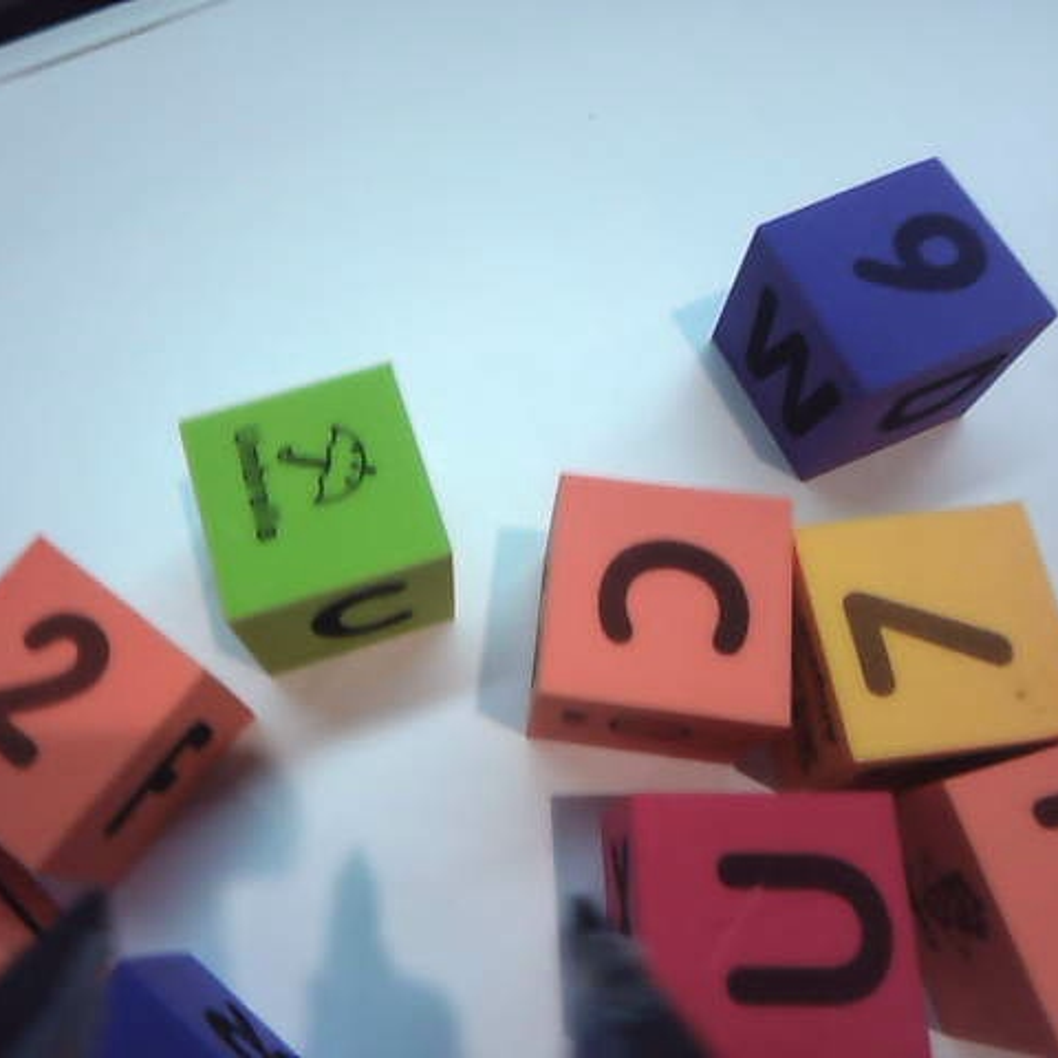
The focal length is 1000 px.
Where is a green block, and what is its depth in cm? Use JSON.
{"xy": [327, 534], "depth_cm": 21.9}
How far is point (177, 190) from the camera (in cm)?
31.4
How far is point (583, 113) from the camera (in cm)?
31.8
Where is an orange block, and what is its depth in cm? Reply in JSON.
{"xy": [51, 715], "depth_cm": 20.6}
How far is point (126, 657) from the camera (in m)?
0.210
